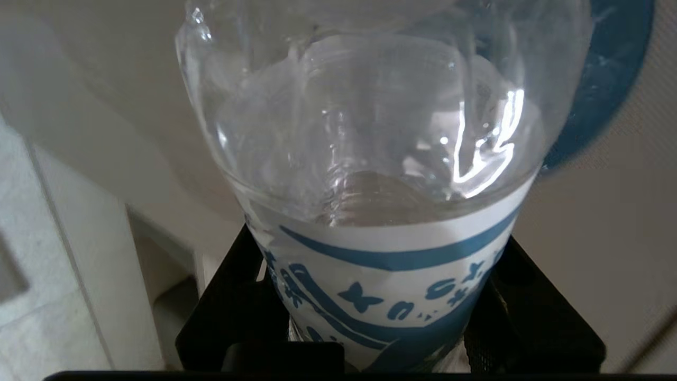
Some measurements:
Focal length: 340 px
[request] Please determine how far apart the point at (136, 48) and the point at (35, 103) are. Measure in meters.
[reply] It comes to 0.256 m.
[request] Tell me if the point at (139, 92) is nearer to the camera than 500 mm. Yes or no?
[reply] yes
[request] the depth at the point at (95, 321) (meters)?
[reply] That's 0.741 m.
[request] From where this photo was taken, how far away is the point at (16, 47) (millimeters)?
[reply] It's 351 mm away.
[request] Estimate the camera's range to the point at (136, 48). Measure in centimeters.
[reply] Its depth is about 23.5 cm.
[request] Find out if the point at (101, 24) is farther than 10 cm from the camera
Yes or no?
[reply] yes
